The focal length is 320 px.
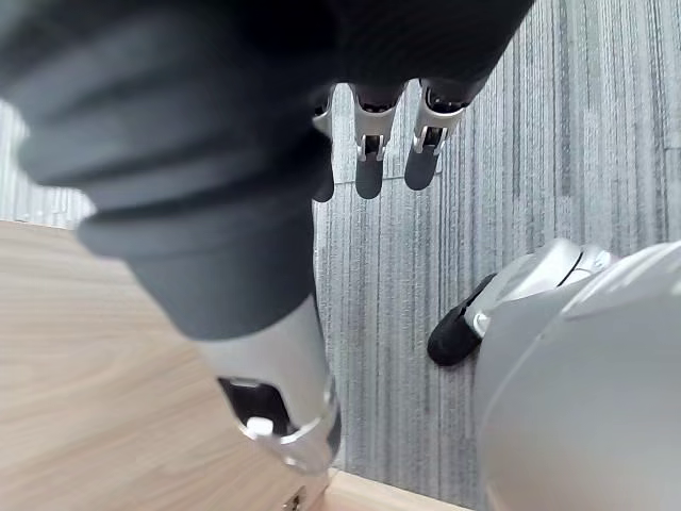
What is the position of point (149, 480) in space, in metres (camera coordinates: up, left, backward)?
(-0.217, 0.182, -0.326)

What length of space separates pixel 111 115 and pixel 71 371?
329mm

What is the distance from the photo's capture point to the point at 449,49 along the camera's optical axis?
0.069 metres

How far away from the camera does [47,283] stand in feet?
0.913

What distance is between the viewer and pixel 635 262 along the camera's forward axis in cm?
13.0

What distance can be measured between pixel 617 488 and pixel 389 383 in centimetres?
55.1

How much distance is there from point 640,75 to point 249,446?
807mm

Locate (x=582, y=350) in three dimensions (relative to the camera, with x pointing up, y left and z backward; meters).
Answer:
(-0.033, -0.098, -0.125)

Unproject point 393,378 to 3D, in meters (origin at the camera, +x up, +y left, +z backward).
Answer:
(-0.216, -0.121, -0.623)

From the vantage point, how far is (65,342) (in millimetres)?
283

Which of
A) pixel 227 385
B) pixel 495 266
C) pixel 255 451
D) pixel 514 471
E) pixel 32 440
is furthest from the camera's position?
pixel 495 266

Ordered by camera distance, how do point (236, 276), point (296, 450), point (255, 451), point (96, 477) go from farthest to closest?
point (255, 451), point (96, 477), point (296, 450), point (236, 276)

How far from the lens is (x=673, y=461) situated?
3.56 inches

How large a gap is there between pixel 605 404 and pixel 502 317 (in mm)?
89

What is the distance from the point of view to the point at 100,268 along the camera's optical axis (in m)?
0.319

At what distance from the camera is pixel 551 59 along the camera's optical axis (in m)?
0.545

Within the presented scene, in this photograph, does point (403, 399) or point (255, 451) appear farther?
point (403, 399)

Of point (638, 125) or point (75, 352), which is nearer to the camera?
point (75, 352)

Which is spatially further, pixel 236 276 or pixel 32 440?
pixel 32 440

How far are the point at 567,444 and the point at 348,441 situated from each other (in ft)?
2.019

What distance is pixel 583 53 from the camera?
1.723ft

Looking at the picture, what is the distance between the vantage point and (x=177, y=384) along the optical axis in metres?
0.371

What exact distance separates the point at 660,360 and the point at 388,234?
1.809ft
